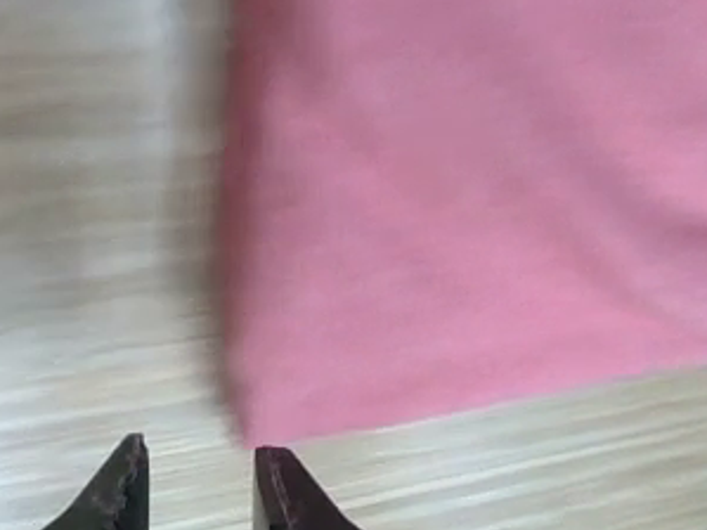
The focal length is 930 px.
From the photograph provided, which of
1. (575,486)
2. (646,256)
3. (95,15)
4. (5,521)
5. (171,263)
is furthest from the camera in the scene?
(575,486)

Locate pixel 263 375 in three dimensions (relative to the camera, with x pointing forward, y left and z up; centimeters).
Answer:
(18.7, 1.8, -2.2)

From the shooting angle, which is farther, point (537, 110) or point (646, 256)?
point (646, 256)

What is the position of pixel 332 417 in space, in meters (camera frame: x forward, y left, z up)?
(0.203, 0.005, -0.033)

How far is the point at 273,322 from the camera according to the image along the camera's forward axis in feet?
0.591

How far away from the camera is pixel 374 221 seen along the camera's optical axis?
0.176m

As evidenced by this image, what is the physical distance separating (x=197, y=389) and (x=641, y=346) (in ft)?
0.368

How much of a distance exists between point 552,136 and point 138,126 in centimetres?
7.8

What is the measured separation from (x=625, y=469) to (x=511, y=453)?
0.055 m

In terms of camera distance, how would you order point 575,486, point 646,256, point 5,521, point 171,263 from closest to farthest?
point 171,263
point 5,521
point 646,256
point 575,486

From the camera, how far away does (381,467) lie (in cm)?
23.6

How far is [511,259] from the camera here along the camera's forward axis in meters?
0.196

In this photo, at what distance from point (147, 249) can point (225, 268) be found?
0.053 ft

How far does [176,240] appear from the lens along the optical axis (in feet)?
0.543

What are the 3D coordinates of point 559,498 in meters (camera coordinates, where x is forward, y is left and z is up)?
(0.288, -0.062, -0.071)

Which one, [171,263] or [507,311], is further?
[507,311]

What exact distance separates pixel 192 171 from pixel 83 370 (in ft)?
0.150

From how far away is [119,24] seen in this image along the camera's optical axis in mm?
137

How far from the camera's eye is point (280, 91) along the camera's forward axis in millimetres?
156

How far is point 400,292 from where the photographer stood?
188 mm

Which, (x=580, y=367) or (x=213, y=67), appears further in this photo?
(x=580, y=367)

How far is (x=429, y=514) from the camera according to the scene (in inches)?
10.28

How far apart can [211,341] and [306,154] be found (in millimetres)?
44
